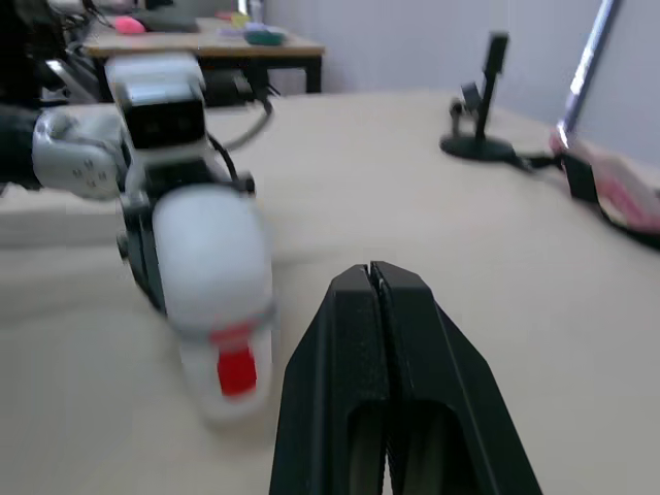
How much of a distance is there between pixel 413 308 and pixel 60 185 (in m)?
0.315

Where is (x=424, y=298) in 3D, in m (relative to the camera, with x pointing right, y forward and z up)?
(0.017, 0.073, -0.009)

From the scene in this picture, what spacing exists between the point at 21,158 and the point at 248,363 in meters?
0.245

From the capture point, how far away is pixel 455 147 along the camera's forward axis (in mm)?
527

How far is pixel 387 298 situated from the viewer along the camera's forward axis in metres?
0.073

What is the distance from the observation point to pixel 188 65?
0.216 metres

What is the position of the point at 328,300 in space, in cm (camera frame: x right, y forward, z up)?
(-0.1, 7.4, -0.9)

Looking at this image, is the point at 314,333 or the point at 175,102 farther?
the point at 175,102

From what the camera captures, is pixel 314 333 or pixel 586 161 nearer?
pixel 314 333

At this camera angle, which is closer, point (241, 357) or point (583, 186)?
point (241, 357)

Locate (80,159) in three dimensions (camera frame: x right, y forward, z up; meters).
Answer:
(-0.179, 0.283, 0.064)

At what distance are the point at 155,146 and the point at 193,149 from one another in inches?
0.82

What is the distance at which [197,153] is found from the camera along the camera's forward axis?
231 millimetres

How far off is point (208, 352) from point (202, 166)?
125 millimetres

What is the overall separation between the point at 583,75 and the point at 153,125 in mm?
834

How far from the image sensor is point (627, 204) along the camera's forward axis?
1.271ft

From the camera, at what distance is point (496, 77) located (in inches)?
18.60

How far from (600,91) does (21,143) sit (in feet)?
2.884

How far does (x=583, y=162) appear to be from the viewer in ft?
1.367

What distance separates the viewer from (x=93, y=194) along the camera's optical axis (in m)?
0.299

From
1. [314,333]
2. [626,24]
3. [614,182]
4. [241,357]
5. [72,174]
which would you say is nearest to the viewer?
[314,333]

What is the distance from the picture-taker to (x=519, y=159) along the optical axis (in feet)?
1.643

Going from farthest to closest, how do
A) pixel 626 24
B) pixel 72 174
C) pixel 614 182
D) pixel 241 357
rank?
pixel 626 24 → pixel 614 182 → pixel 72 174 → pixel 241 357
